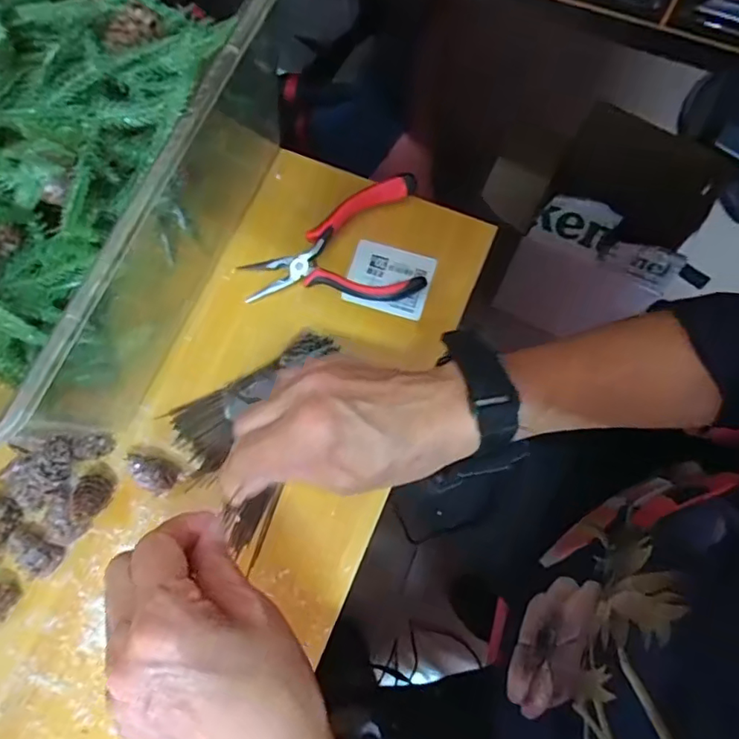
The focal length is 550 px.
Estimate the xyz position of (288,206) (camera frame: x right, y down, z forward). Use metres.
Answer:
(-0.063, -0.125, 0.426)

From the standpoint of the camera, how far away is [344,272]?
41.0 centimetres

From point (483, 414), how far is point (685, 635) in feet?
0.474

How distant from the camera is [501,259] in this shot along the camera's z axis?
0.871m

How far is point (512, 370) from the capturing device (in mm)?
291

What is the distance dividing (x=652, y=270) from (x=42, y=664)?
2.237 feet

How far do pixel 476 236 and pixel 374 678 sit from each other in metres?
0.630

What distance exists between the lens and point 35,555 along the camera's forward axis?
1.101 feet

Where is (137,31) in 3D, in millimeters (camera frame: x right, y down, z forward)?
(-126, -183, 304)

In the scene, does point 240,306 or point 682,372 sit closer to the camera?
point 682,372

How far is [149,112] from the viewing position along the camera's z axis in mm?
272

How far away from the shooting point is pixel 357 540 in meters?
0.362

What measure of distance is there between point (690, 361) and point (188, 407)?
30.9 cm

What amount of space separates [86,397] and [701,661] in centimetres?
39.1

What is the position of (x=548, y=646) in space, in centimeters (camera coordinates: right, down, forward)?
(11.2, 17.4, 33.7)

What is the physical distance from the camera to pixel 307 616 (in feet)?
1.124

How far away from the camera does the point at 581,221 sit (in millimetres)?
653

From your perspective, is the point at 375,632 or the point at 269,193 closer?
the point at 269,193

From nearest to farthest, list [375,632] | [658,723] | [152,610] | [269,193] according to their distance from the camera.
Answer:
[152,610]
[658,723]
[269,193]
[375,632]

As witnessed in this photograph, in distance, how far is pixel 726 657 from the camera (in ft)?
0.800

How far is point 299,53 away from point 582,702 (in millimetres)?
691

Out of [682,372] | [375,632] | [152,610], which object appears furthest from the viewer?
[375,632]

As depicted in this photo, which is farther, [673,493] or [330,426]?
[673,493]
